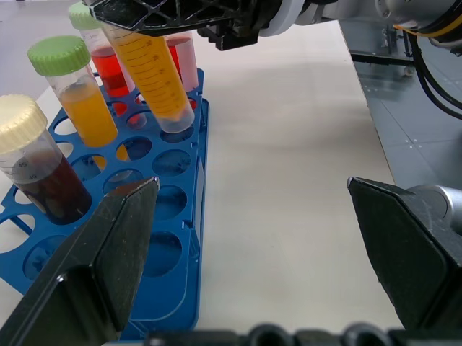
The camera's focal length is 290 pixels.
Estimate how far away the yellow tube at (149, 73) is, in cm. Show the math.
Actual size ≈ 2.9 cm
Edges: (133, 82), (173, 61)
Size in the image = √((173 - 133)² + (82 - 61)²) = 45 px
Depth = focal length × actual size / size in the image = 290 × 2.9 / 45 = 18.7 cm
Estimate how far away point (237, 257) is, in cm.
20.4
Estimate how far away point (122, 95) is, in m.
0.263
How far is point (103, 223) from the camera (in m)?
0.067
